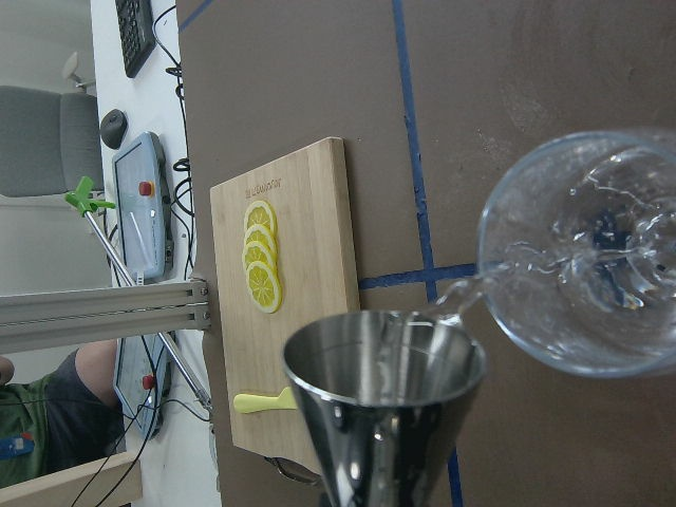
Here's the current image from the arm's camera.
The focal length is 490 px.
Work out whether the surface at <120, 207> or the surface at <184, 19> is the more distant one.
That's the surface at <120, 207>.
Of the two, the surface at <279, 371> and the surface at <162, 277>, which is closest to the camera?
The nearer one is the surface at <279, 371>.
How far away from the viewer does the surface at <148, 62> sit?
It's 41.9 in away.
